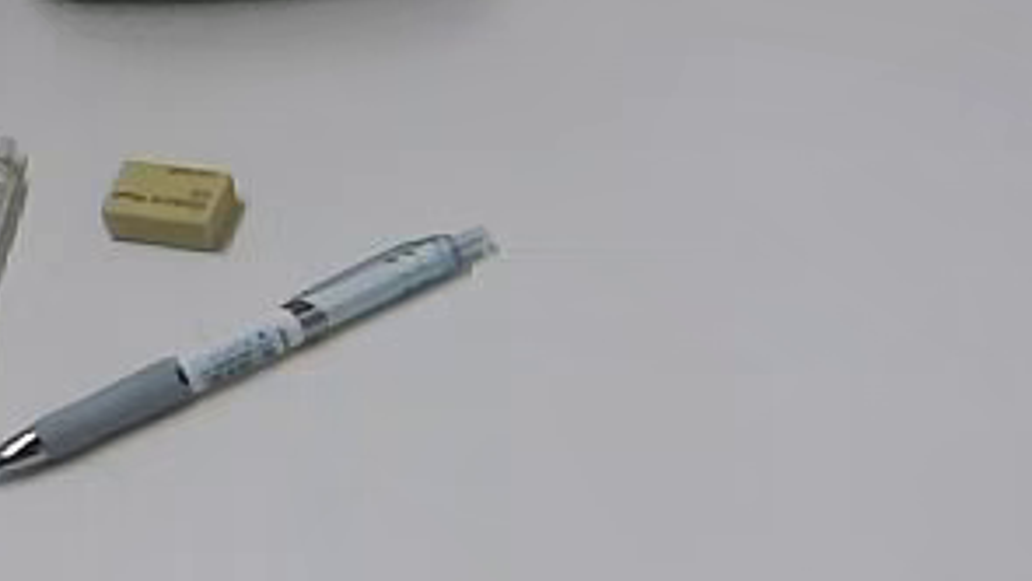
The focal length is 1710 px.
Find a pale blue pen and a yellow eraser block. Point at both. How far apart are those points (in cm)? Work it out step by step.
Pale blue pen: at (390, 278), depth ≈ 44.9 cm
Yellow eraser block: at (166, 201), depth ≈ 46.4 cm
Difference in the image plane ≈ 6.6 cm
Depth difference = 46.4 − 44.9 = 1.5 cm
Total distance = √(difference in the image plane² + depth difference²) = √(6.6² + 1.5²) = 6.8 cm
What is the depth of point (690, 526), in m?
0.40
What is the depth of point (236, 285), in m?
0.46
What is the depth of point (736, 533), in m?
0.40
